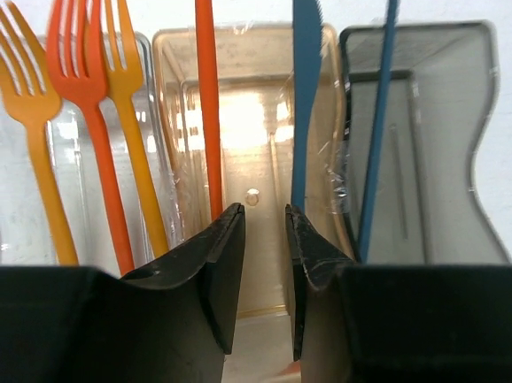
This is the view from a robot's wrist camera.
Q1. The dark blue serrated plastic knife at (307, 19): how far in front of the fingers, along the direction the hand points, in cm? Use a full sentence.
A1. In the pointing direction, the distance still to close between the jaws and the dark blue serrated plastic knife at (307, 19) is 6.7 centimetres.

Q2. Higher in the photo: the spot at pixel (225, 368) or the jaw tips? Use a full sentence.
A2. In the photo, the jaw tips appear higher than the spot at pixel (225, 368).

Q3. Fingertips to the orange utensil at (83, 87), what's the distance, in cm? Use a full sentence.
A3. From the end effector fingertips to the orange utensil at (83, 87) it is 9.1 centimetres.

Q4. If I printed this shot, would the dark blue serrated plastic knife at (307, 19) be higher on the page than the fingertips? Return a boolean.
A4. True.

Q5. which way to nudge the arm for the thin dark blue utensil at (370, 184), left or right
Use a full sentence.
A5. The thin dark blue utensil at (370, 184) is positioned to the gripper's right.

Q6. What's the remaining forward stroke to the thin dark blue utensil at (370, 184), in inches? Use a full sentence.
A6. The along-axis distance from the fingertips to the thin dark blue utensil at (370, 184) works out to 1.3 inches.

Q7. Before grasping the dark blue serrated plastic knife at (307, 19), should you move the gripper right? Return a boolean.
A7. true

